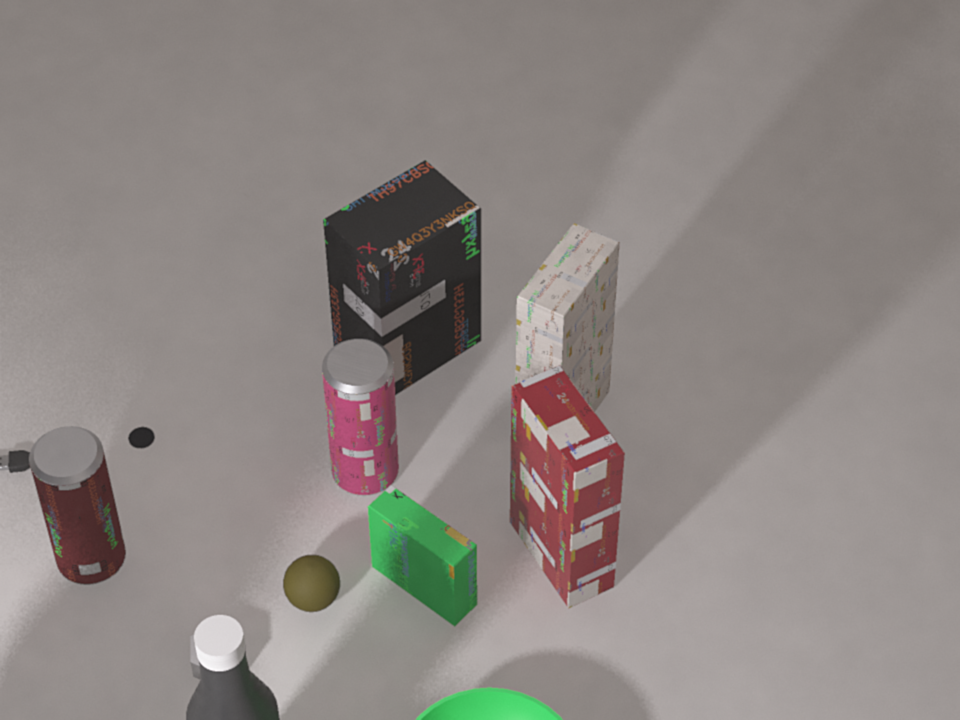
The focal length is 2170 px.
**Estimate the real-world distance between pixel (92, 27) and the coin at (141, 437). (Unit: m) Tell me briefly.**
Around 0.50 meters.

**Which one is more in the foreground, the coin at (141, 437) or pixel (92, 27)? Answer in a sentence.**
It's the coin at (141, 437).

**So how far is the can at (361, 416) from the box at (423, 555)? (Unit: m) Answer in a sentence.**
My estimate is 0.12 meters.

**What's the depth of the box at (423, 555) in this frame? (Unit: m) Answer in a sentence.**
It's 1.57 meters away.

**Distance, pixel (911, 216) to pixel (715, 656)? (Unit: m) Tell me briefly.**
roughly 0.49 meters

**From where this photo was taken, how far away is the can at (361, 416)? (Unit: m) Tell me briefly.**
Around 1.61 meters.

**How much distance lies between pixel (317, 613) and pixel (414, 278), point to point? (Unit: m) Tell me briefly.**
Roughly 0.27 meters.

